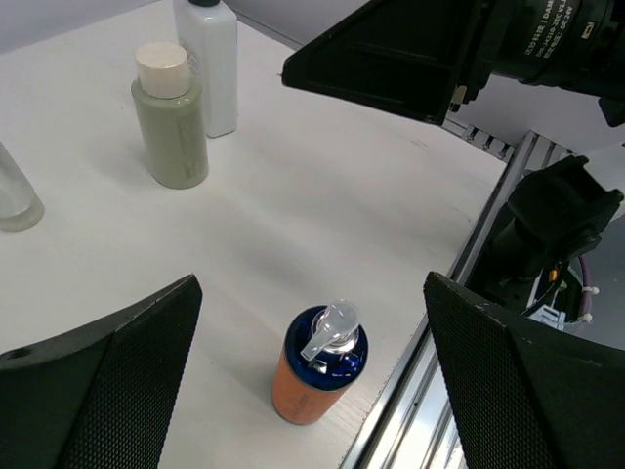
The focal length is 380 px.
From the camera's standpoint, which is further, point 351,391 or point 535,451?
point 351,391

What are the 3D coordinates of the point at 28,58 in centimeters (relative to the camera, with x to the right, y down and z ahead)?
(-43.3, -27.0, 57.0)

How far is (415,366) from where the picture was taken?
392 millimetres

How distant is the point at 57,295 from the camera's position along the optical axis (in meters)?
0.370

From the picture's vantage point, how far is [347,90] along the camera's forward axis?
0.187 metres

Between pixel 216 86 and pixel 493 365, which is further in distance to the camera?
pixel 216 86

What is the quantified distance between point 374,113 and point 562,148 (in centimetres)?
33.4

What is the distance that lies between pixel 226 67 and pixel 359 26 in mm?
317

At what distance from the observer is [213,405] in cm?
33.7

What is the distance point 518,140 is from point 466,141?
102 mm

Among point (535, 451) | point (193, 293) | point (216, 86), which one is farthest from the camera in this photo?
point (216, 86)

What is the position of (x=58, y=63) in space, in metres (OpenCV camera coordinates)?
(-0.391, -0.264, 0.572)

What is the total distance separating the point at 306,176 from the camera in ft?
1.691

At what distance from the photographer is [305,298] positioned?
1.349ft

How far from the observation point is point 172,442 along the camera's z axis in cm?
31.5

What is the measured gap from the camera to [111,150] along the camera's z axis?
487 millimetres

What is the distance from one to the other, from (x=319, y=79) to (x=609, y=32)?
148mm
